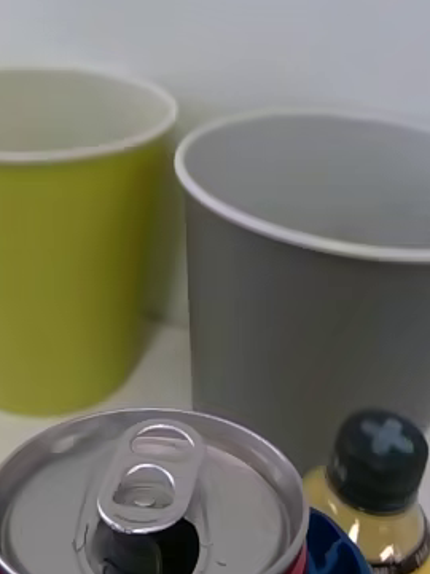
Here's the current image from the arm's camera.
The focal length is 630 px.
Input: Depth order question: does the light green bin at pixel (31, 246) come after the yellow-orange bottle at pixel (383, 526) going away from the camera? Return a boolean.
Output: true
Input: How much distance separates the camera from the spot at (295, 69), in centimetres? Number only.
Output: 45.3
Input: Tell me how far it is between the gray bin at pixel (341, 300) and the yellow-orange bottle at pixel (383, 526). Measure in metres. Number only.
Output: 0.117
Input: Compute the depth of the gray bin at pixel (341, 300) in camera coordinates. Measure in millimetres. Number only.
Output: 312
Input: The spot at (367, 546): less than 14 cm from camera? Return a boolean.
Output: false
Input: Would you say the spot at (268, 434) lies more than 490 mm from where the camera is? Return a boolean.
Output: false
